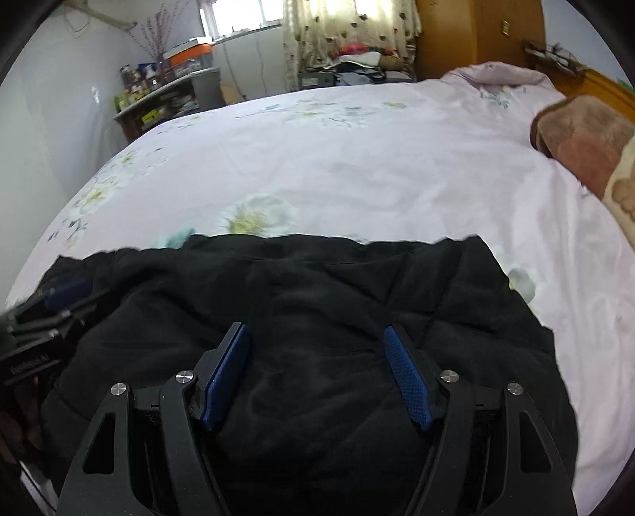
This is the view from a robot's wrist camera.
Is pixel (238, 121) nearer the camera than pixel (164, 105), or is it the reverse? Reply in plain English.
Answer:
Pixel (238, 121), it seems.
which is deeper pixel (341, 120) or pixel (156, 239)
Reply in plain English.
Answer:
My answer is pixel (341, 120).
Can you tell me which is farther away, pixel (269, 251) or pixel (435, 274)? Reply in plain English.
Answer:
Pixel (269, 251), it's more distant.
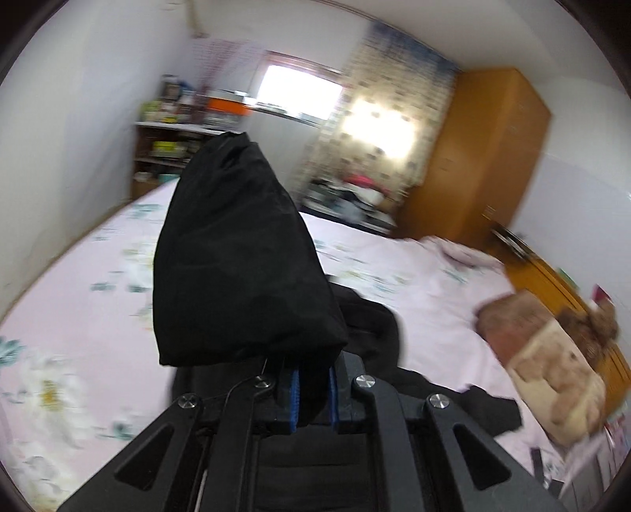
Is pixel (274, 122) nearer the camera than pixel (287, 372), or is it the reverse? Reply in plain English.
Answer:
Pixel (287, 372), it seems.
which is deeper pixel (481, 197) or pixel (320, 80)
Reply in plain English.
Answer:
My answer is pixel (320, 80).
Can you tell me which is farther away, pixel (489, 142) or pixel (134, 402)? Reply in plain English.
Answer:
Pixel (489, 142), it's more distant.
